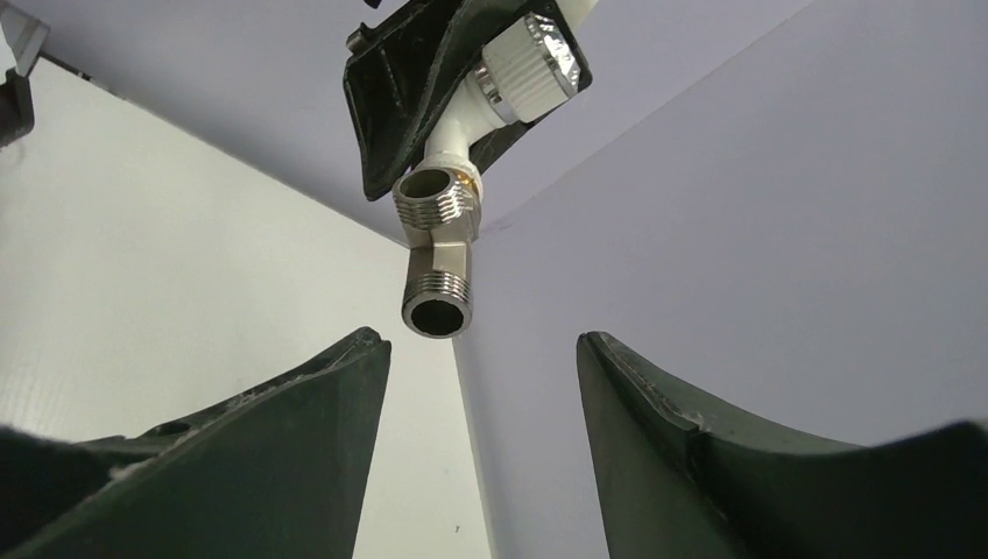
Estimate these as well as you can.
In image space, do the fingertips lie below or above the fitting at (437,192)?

The fingertips appear below the fitting at (437,192) in the shot.

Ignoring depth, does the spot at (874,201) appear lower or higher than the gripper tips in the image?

The spot at (874,201) is higher in the image.

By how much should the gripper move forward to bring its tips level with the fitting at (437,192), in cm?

The fitting at (437,192) is 4.7 centimetres ahead.

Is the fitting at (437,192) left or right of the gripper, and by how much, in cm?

Best guess: 1.5 centimetres to the left.

